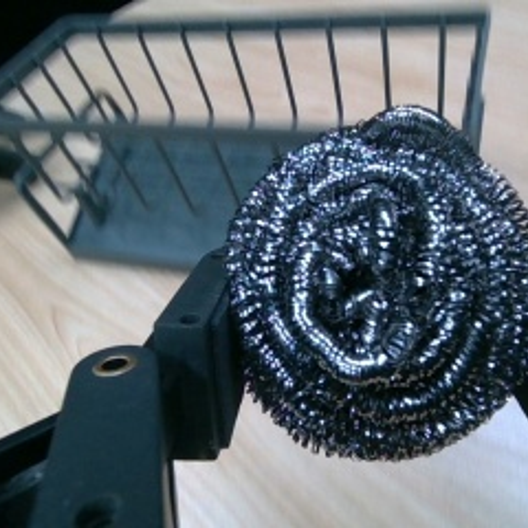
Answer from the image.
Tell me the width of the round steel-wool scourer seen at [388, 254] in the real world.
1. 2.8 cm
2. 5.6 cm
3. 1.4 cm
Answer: 2. 5.6 cm
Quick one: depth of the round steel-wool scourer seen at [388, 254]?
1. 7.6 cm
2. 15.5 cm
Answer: 1. 7.6 cm
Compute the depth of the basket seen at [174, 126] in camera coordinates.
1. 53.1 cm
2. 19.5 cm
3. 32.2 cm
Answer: 2. 19.5 cm
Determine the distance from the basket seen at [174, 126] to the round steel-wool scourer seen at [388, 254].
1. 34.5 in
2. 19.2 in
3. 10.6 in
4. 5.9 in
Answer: 4. 5.9 in
